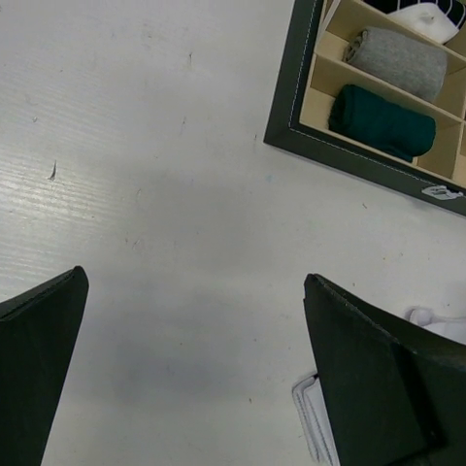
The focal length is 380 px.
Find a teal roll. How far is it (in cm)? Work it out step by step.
Pixel: (362, 116)
Opposite edges: (333, 103), (432, 144)
Apparent span = √((432 - 333)² + (144 - 103)²) = 107 px
Real span ≈ 9.4 cm
Depth = focal length · real span / apparent span = 380 · 9.4 / 107 = 33.4 cm
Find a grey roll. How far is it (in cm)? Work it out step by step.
Pixel: (408, 63)
Opposite edges: (354, 38), (443, 79)
Apparent span = √((443 - 354)² + (79 - 38)²) = 98 px
Real span ≈ 8.4 cm
Depth = focal length · real span / apparent span = 380 · 8.4 / 98 = 32.6 cm
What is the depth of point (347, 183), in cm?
35.6
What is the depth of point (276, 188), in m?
0.33
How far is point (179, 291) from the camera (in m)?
0.30
